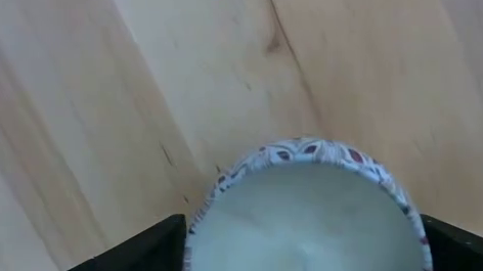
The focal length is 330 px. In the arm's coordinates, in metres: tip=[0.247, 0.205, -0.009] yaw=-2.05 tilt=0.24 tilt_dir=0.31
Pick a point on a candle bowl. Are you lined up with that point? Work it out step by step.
Candle bowl: pixel (307, 264)
Spot straight below the gripper: (306, 230)
Offset right in the image ≈ 0.002 m
Offset up in the image ≈ 0.001 m
Image right, in the arm's axes = (cos(yaw), sin(yaw)) = (cos(-2.05), sin(-2.05)) = (-0.461, -0.887)
Image up, in the arm's axes = (-sin(yaw), cos(yaw)) = (0.887, -0.461)
Move = offset right * image right + offset up * image up = 0.002 * (-0.461, -0.887) + 0.001 * (0.887, -0.461) = (0.000, -0.002) m
Target = tip + move = (0.247, 0.205) + (0.000, -0.002) = (0.247, 0.203) m
Length of the move = sqrt(0.000^2 + (-0.002)^2) = 0.002 m
Lined up (within 0.02 m)? 0.002 < 0.02, so yes
